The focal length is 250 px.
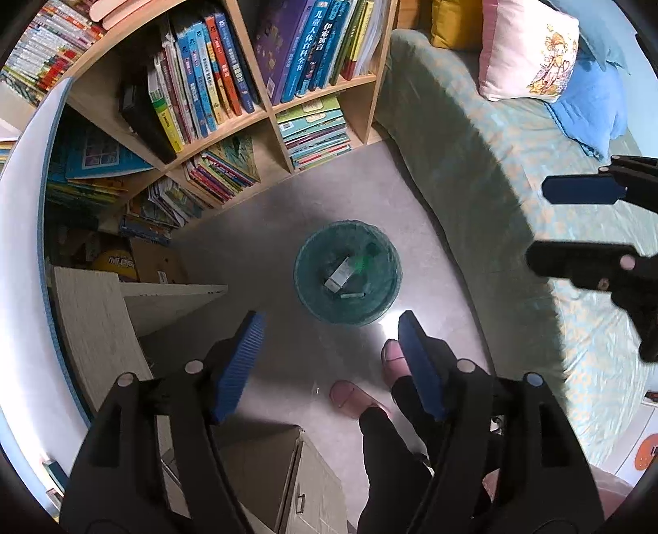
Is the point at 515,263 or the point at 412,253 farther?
the point at 412,253

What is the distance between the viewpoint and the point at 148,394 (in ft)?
0.187

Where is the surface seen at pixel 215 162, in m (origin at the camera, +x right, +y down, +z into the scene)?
(-0.329, -0.267, 0.632)

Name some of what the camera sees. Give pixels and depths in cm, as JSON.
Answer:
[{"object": "pale carton", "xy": [338, 276], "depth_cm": 75.3}, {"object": "grey floor", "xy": [263, 230], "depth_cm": 85.4}]

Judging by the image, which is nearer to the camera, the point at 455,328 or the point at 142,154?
the point at 142,154

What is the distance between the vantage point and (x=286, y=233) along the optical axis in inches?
33.61

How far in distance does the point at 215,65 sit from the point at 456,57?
55.9 cm

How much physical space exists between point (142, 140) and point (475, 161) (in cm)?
74.3

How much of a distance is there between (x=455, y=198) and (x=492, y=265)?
21.7 centimetres

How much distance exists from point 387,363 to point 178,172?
2.794 ft

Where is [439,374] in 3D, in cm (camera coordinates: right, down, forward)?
(3.5, 3.9, 7.2)

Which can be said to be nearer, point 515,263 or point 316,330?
point 515,263

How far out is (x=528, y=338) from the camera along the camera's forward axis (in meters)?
0.517

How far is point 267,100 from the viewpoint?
0.460 meters

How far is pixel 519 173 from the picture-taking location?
41.0cm

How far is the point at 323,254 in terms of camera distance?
72.9cm

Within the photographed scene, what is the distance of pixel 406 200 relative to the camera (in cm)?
86.5

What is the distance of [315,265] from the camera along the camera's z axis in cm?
71.7
